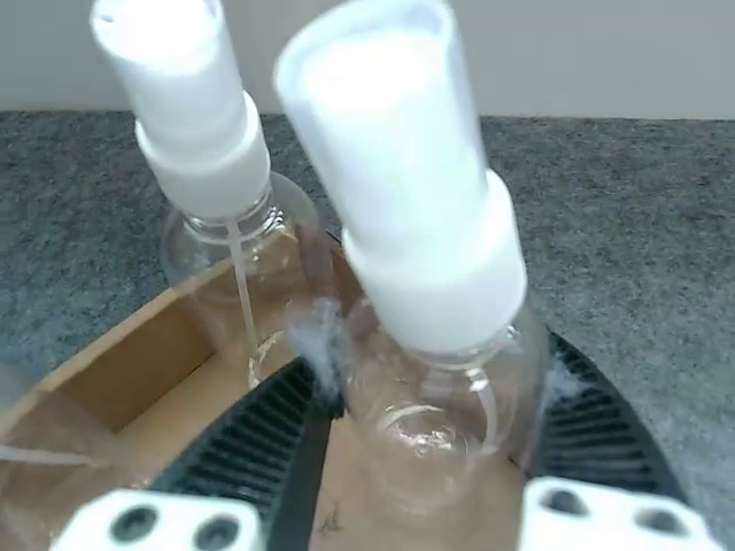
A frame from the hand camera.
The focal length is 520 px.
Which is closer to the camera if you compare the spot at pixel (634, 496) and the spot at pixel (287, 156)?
spot at pixel (634, 496)
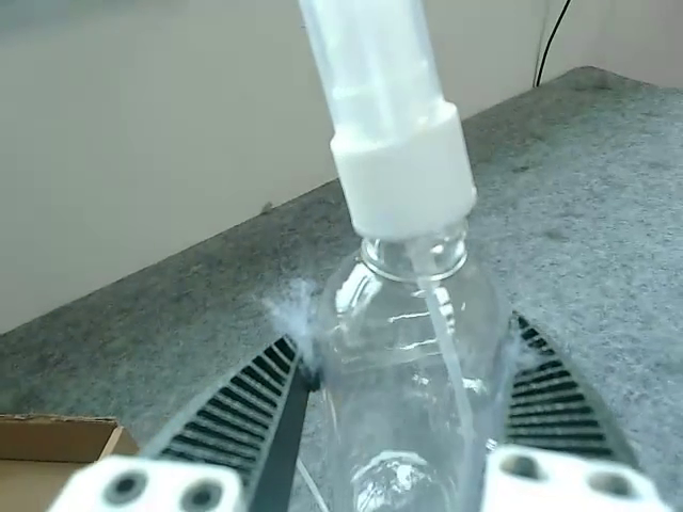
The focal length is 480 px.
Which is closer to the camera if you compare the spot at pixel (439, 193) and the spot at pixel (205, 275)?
spot at pixel (439, 193)
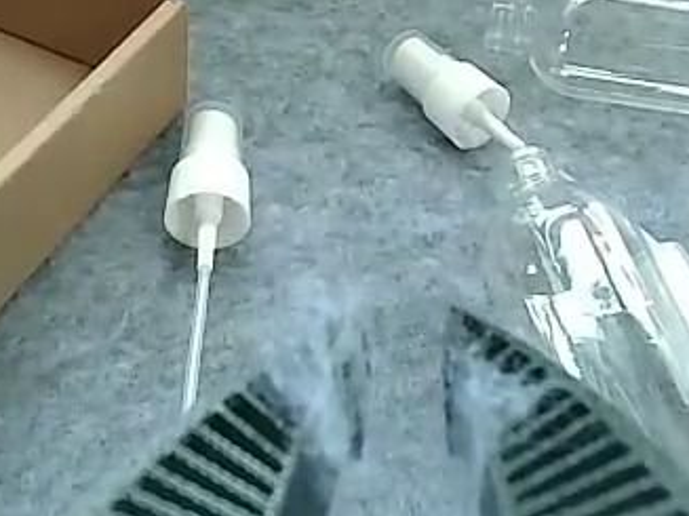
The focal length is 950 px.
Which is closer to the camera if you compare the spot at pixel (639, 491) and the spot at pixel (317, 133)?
spot at pixel (639, 491)
